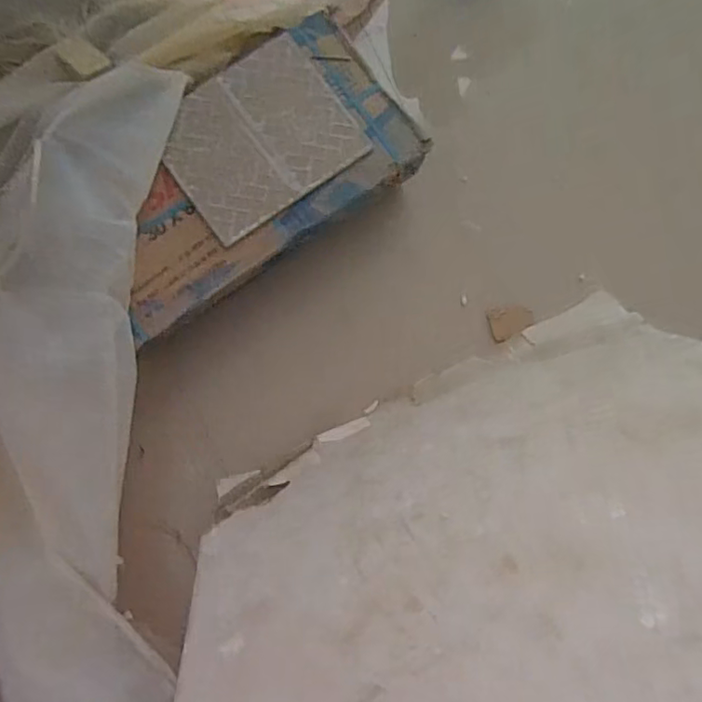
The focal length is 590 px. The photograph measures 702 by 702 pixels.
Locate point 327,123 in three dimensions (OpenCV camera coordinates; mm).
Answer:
(-40, -387, 1006)

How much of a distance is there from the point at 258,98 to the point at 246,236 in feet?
0.78

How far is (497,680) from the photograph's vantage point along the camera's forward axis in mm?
474

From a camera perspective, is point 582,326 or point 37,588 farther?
point 582,326

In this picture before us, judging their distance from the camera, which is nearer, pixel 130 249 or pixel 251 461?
pixel 130 249

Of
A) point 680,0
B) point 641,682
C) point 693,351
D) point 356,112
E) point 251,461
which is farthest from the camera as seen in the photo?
point 680,0

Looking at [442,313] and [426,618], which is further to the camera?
[442,313]

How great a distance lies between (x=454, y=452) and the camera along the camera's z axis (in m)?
0.87

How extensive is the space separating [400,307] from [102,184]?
599 millimetres

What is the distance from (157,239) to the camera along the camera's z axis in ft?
3.13

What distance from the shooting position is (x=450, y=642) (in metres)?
0.53

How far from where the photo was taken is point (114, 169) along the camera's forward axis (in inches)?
36.66

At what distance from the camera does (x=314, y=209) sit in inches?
39.26

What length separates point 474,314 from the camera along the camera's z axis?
114.4 centimetres

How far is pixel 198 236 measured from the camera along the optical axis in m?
0.97

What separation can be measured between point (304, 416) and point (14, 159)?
0.71m

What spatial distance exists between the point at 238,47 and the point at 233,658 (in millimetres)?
983

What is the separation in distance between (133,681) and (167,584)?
0.18 meters

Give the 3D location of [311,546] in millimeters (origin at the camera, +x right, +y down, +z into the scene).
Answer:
(-51, 254, 769)

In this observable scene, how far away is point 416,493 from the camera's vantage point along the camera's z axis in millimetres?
796

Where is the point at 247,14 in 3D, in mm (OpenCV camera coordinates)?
(-186, -603, 1060)

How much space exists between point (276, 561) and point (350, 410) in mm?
509

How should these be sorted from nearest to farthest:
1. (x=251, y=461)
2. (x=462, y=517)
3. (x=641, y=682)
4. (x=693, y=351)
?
(x=641, y=682), (x=462, y=517), (x=693, y=351), (x=251, y=461)
